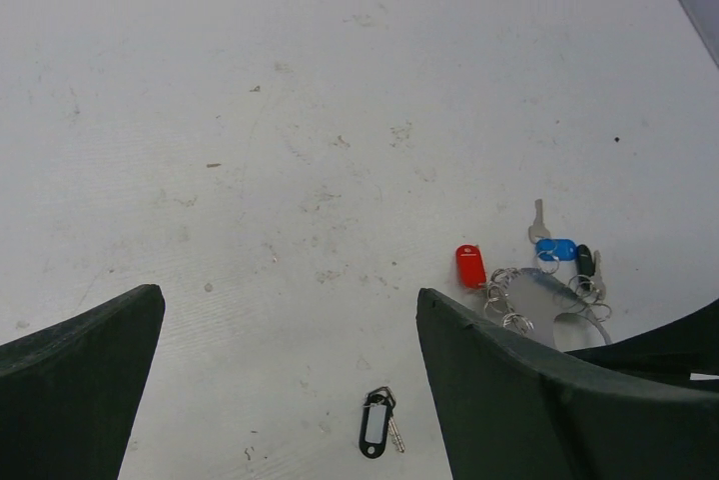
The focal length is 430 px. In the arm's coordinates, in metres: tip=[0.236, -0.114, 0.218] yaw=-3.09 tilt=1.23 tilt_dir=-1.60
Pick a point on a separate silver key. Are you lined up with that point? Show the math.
Separate silver key: at (539, 232)
Where the gripper would land, going straight down: (235, 349)
Gap right in the picture: about 0.302 m
Gap up in the picture: about 0.127 m
Picture right, in the arm's axes = (cos(yaw), sin(yaw)) = (cos(-3.09), sin(-3.09)) = (-0.999, -0.052)
Picture up, in the arm's axes = (-sin(yaw), cos(yaw)) = (0.052, -0.999)
Move = gap right * picture right + gap up * picture up = 0.302 * (-0.999, -0.052) + 0.127 * (0.052, -0.999) = (-0.295, -0.143) m
New position = tip + move = (0.236, -0.114) + (-0.295, -0.143) = (-0.059, -0.257) m
Length of the move = sqrt((-0.295)^2 + (-0.143)^2) = 0.328 m
Lined up (within 0.02 m)? 0.328 >= 0.02, so no
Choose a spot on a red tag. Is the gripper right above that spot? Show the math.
Red tag: at (468, 255)
Where the gripper would land, going straight down: (235, 349)
Gap right in the picture: about 0.211 m
Gap up in the picture: about 0.091 m
Picture right, in the arm's axes = (cos(yaw), sin(yaw)) = (cos(-3.09), sin(-3.09)) = (-0.999, -0.052)
Picture up, in the arm's axes = (-sin(yaw), cos(yaw)) = (0.052, -0.999)
Move = gap right * picture right + gap up * picture up = 0.211 * (-0.999, -0.052) + 0.091 * (0.052, -0.999) = (-0.206, -0.102) m
New position = tip + move = (0.236, -0.114) + (-0.206, -0.102) = (0.030, -0.216) m
Length of the move = sqrt((-0.206)^2 + (-0.102)^2) = 0.230 m
Lined up (within 0.02 m)? 0.230 >= 0.02, so no
